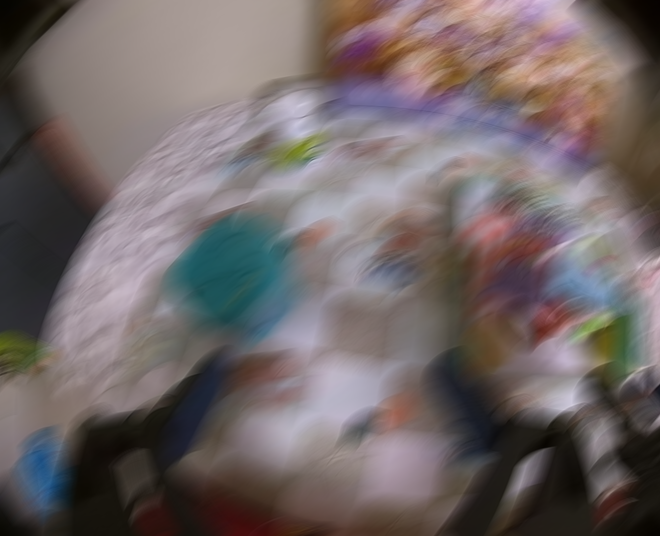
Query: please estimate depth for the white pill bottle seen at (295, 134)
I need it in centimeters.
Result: Around 26.8 cm
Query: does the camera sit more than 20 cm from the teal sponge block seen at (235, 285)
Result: No
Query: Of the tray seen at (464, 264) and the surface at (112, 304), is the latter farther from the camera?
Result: Yes
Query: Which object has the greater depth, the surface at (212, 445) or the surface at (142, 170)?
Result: The surface at (142, 170)
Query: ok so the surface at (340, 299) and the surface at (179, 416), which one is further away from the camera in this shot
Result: The surface at (340, 299)
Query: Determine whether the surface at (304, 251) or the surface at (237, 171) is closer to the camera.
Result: The surface at (304, 251)
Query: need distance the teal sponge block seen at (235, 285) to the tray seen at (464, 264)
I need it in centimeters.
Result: Around 20.9 cm
